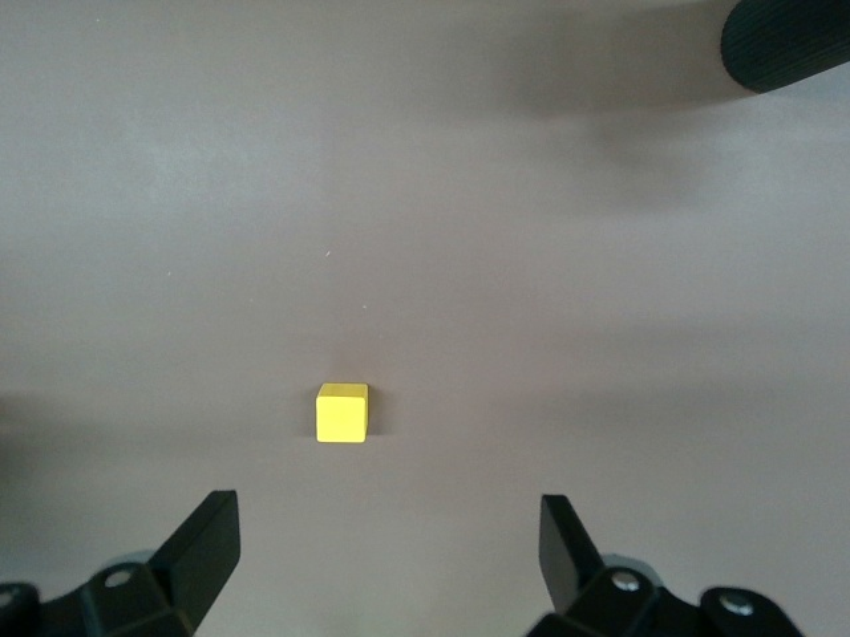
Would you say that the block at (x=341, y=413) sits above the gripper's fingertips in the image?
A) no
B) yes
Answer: B
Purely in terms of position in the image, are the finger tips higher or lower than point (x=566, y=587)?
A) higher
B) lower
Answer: A
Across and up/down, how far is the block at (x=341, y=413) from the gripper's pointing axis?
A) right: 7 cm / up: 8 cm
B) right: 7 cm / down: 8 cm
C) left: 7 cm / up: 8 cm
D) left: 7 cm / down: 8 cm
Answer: D
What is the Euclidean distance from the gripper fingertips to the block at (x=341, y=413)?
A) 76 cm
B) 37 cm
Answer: B
